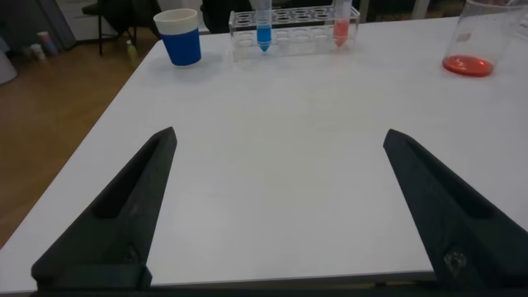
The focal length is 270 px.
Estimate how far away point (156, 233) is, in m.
0.253
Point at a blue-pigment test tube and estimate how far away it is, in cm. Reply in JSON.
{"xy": [265, 12], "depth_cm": 47.5}
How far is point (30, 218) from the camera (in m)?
0.276
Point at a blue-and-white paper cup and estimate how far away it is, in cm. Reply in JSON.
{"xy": [176, 21], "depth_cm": 44.7}
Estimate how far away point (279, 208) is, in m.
0.265
